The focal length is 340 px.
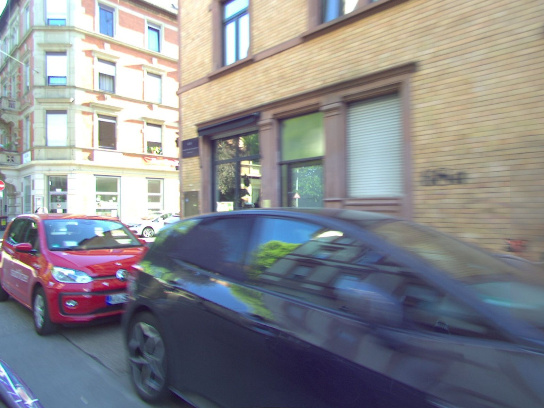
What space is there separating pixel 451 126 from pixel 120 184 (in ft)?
68.4

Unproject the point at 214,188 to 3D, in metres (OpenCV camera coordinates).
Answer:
(-1.57, -0.41, 9.27)

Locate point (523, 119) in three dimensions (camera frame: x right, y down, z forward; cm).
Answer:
(341, -112, 458)

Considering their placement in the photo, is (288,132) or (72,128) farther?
(72,128)

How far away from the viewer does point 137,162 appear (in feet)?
74.2

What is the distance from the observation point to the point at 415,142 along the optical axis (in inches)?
216

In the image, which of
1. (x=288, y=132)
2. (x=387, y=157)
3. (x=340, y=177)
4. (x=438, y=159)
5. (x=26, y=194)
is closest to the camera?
(x=438, y=159)

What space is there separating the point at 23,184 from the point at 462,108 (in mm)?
25013

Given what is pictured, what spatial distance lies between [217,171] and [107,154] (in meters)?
15.0

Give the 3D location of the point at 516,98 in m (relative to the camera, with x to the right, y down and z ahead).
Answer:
(3.33, -1.40, 4.61)

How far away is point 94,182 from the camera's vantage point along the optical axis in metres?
20.8

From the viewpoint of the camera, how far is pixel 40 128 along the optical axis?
2007 cm

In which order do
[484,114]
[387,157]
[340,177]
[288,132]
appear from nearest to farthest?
[484,114] → [387,157] → [340,177] → [288,132]

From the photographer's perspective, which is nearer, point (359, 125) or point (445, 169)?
point (445, 169)

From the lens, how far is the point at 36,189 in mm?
19966

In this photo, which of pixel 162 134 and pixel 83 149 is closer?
pixel 83 149

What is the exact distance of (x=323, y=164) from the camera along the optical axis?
6.92 meters

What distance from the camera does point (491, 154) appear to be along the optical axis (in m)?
4.83

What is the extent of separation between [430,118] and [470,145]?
0.75m

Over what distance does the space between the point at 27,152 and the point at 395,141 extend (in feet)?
77.8

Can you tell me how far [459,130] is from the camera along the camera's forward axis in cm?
506

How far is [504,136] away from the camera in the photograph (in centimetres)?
471

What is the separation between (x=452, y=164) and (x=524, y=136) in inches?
37.0
